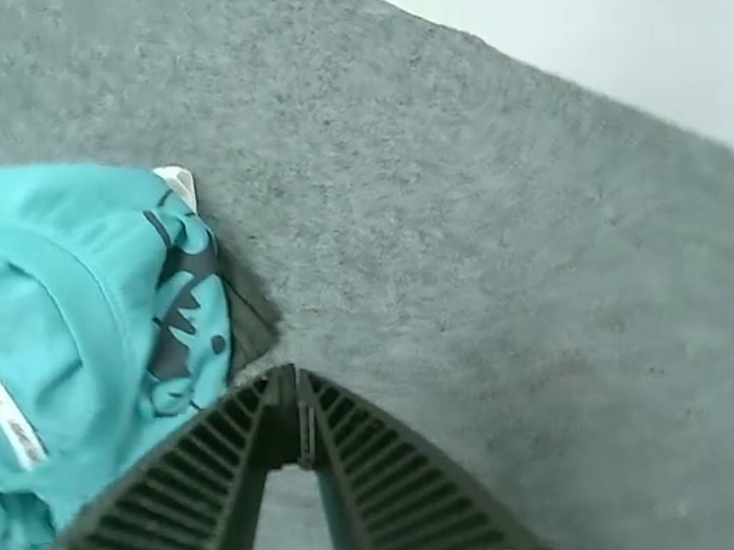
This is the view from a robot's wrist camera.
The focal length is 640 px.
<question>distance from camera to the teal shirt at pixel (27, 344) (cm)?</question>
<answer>26.6cm</answer>
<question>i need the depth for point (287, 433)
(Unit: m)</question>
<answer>0.121m</answer>
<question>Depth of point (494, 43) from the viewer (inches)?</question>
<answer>18.8in</answer>
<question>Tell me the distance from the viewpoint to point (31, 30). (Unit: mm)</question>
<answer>423mm</answer>
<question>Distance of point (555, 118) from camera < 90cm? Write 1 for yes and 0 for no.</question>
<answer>1</answer>
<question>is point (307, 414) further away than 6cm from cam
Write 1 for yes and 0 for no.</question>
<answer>1</answer>
